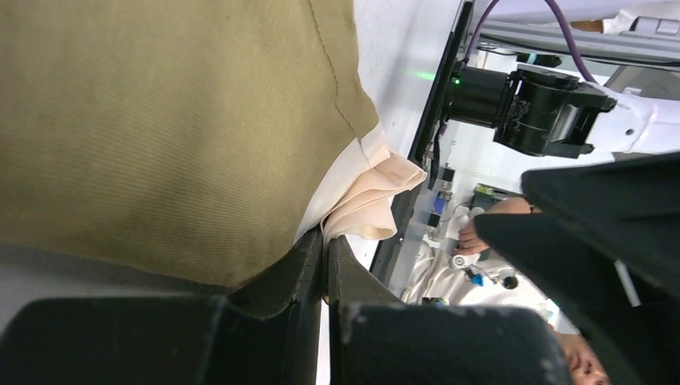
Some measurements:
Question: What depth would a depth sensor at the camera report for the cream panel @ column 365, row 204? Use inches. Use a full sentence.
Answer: The distance from the camera to the cream panel @ column 365, row 204 is 5.8 in.

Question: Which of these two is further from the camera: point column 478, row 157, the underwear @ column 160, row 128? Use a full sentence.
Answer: Given point column 478, row 157 and the underwear @ column 160, row 128, the farther one from the lens is point column 478, row 157.

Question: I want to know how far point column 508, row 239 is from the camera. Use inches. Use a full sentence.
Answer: Point column 508, row 239 has a depth from the camera of 7.3 in.

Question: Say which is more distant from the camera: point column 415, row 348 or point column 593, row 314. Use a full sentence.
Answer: Of point column 415, row 348 and point column 593, row 314, the more remote from the camera is point column 593, row 314.

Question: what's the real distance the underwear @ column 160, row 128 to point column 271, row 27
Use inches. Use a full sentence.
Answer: The Euclidean distance from the underwear @ column 160, row 128 to point column 271, row 27 measures 1.3 in.

